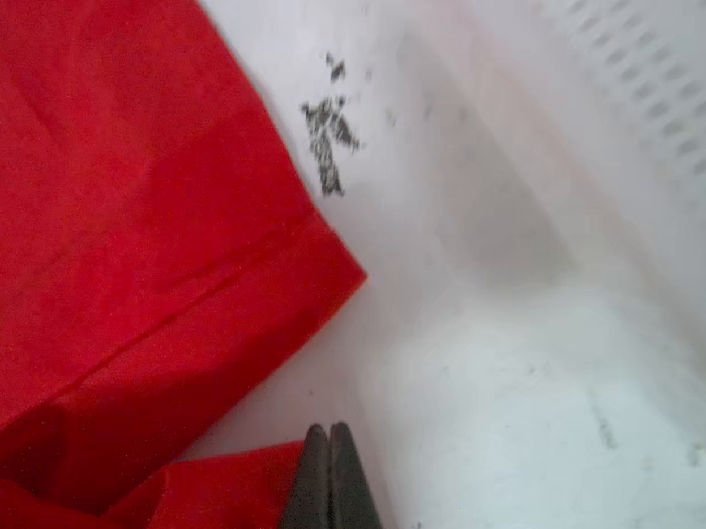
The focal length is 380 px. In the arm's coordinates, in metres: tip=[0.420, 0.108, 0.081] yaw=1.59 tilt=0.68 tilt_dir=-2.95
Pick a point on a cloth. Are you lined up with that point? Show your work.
Cloth: pixel (68, 259)
Spot straight below the gripper: (348, 383)
Offset right in the picture: about -0.129 m
Offset up in the picture: about 0.050 m
Picture right, in the arm's axes = (cos(yaw), sin(yaw)) = (cos(1.59), sin(1.59)) = (-0.019, 1.000)
Picture up, in the arm's axes = (-sin(yaw), cos(yaw)) = (-1.000, -0.019)
Move = offset right * picture right + offset up * picture up = -0.129 * (-0.019, 1.000) + 0.050 * (-1.000, -0.019) = (-0.048, -0.130) m
Target = tip + move = (0.420, 0.108) + (-0.048, -0.130) = (0.372, -0.022) m
Length of the move = sqrt((-0.048)^2 + (-0.130)^2) = 0.139 m
Lined up (within 0.02 m)? 0.139 >= 0.02, so no
